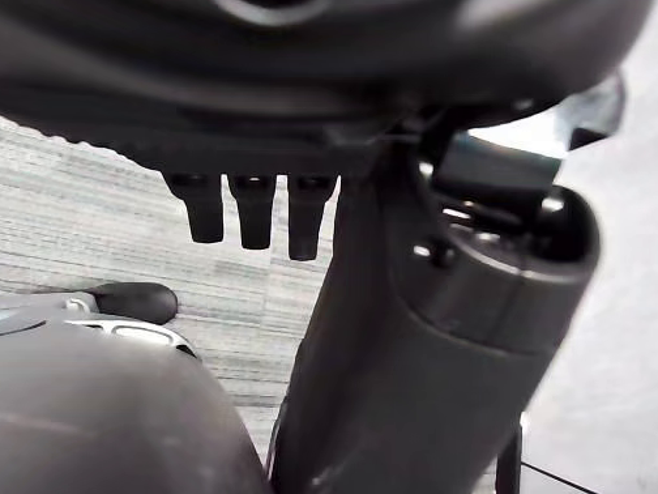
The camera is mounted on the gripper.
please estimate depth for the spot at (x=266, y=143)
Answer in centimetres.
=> That's 6.0 centimetres.
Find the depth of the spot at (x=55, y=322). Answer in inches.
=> Depth: 6.2 inches.
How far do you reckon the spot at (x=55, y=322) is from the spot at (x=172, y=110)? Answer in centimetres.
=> Roughly 15.1 centimetres in a straight line.
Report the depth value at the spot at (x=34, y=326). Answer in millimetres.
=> I'd estimate 145 millimetres.
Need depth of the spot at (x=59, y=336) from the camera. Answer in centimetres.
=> Approximately 12.1 centimetres.
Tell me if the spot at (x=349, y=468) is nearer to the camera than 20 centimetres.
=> Yes.
